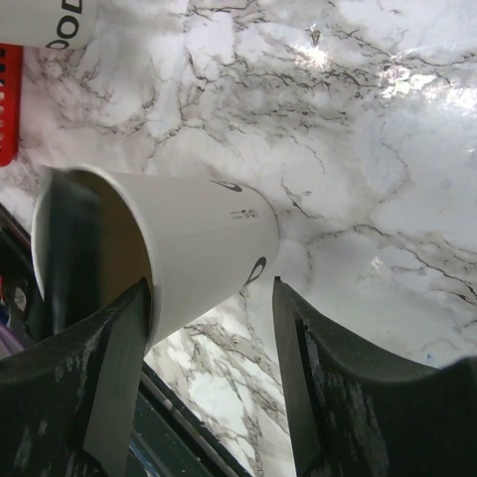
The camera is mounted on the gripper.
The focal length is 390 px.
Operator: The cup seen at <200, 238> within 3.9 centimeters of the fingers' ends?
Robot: Yes
